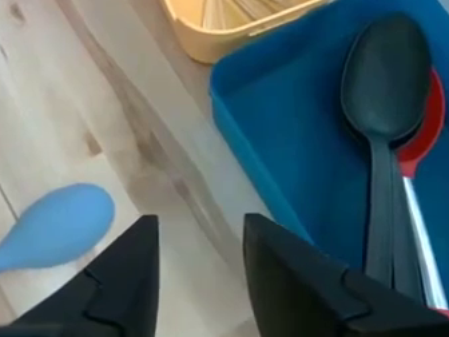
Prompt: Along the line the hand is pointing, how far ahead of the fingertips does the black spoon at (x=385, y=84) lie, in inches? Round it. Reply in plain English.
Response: Moving straight along its axis, the tool tip reaches the level of the black spoon at (x=385, y=84) after 9 inches.

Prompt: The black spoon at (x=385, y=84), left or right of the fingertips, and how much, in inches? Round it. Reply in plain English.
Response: Centering the tool tip on the black spoon at (x=385, y=84) calls for a sideways translation of 6 inches to the right.

